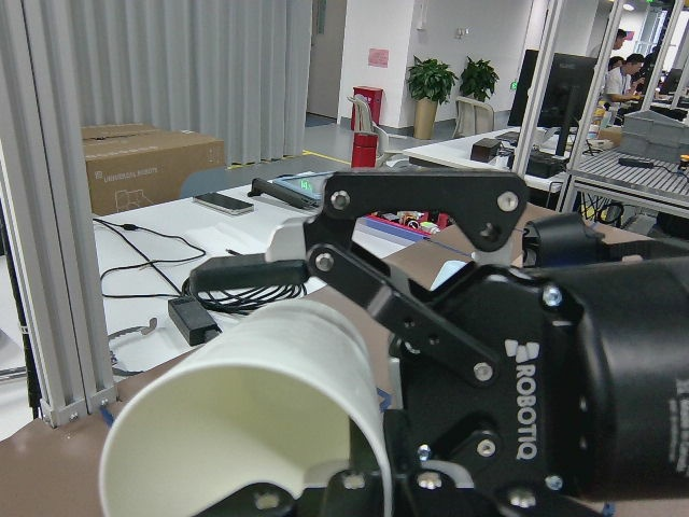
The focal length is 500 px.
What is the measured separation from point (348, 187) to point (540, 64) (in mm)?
1275

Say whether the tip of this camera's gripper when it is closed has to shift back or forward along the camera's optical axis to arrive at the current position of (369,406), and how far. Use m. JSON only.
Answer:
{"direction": "back", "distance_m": 0.023}

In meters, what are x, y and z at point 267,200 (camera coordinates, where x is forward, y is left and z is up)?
(1.432, 0.228, 0.171)

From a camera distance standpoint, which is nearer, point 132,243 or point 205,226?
point 132,243

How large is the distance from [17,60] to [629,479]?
1.453 feet

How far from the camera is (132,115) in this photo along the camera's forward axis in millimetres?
3520

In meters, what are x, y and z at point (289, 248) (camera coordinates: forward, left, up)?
(0.156, 0.018, 0.004)

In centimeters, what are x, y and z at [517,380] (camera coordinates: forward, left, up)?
(15.5, -5.3, -3.7)

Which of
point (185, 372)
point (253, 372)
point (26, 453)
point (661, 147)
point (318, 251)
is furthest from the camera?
point (661, 147)

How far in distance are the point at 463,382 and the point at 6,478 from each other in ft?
1.533

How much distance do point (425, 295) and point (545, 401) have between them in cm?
5.0

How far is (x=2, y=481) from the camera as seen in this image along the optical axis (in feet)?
1.430

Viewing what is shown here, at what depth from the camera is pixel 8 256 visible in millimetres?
439

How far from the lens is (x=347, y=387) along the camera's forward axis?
5.22 inches

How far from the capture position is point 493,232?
15.4 centimetres

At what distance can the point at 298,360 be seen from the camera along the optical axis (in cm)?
13.1

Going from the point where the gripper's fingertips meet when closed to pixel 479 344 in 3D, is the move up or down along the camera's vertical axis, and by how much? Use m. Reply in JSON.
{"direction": "up", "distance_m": 0.032}

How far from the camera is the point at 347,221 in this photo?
0.152m

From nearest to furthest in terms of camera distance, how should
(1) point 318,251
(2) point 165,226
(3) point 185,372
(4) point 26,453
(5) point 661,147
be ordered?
1. (3) point 185,372
2. (1) point 318,251
3. (4) point 26,453
4. (2) point 165,226
5. (5) point 661,147

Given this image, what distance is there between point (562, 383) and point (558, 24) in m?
1.289

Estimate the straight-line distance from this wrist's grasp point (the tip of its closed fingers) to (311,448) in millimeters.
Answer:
34

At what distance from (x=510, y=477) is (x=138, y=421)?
0.116 meters

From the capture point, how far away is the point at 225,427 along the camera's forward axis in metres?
0.177

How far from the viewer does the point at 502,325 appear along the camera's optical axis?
15.3cm

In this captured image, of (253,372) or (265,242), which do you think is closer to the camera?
(253,372)

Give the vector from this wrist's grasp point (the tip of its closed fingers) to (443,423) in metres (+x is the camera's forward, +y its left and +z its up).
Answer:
(0.001, -0.018, 0.005)

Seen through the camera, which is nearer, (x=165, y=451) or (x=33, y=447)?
(x=165, y=451)
